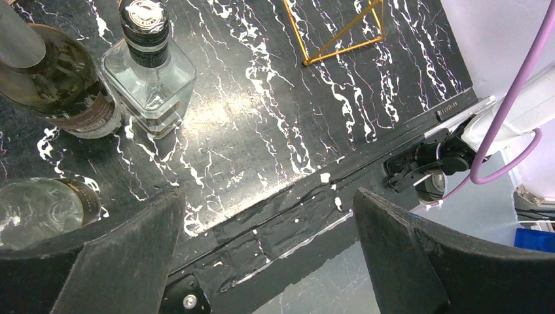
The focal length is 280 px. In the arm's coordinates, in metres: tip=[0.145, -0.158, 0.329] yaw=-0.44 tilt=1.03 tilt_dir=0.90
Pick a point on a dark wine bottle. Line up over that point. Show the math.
Dark wine bottle: at (51, 84)
Spot straight below the gripper: (197, 191)
Gap right in the image ≈ -0.138 m
Gap up in the image ≈ 0.083 m
Image right, in the arm's axes = (cos(yaw), sin(yaw)) = (cos(-0.44), sin(-0.44)) = (0.905, -0.426)
Image up, in the arm's axes = (-sin(yaw), cos(yaw)) = (0.426, 0.905)
Move = gap right · image right + gap up · image up = -0.138 · (0.905, -0.426) + 0.083 · (0.426, 0.905) = (-0.090, 0.134) m
New position = tip + move = (0.145, -0.158) + (-0.090, 0.134) = (0.055, -0.024) m
Distance to move = √((-0.090)² + 0.134²) = 0.161 m
Lined up before moving (within 0.02 m)? 0.161 ≥ 0.02, so no
